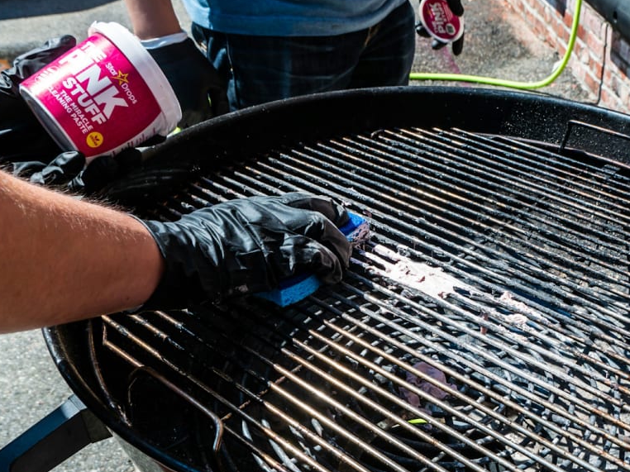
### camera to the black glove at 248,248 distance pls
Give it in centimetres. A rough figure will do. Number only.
85

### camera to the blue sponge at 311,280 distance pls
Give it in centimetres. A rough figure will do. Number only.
88

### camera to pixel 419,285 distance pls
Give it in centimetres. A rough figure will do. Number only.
92

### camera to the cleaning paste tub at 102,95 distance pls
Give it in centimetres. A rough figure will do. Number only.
92

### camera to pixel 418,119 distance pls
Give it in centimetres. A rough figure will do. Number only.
114

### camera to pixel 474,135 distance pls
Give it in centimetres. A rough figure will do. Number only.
114

